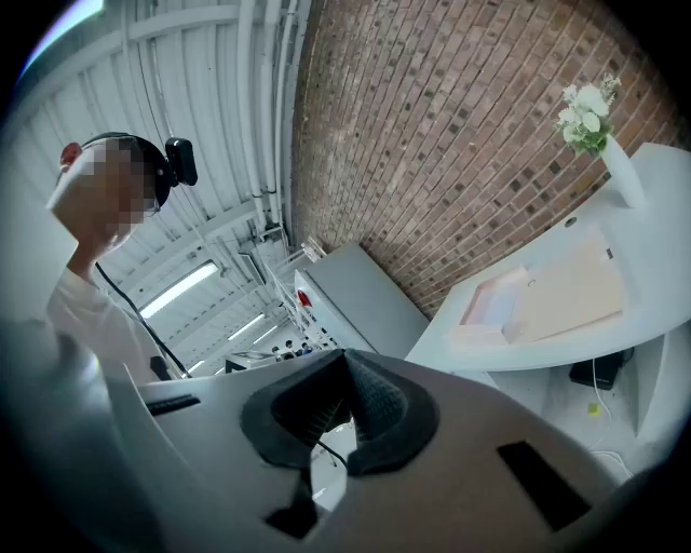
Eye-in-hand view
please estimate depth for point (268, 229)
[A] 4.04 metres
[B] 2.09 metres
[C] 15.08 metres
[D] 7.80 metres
B

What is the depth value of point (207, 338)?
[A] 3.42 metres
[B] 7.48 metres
A

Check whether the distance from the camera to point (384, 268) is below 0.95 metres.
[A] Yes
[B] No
B

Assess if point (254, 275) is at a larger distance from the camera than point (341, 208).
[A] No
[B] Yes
B

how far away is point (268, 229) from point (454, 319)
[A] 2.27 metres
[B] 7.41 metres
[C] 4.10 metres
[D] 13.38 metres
A

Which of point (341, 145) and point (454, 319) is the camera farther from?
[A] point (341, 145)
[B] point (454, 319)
A

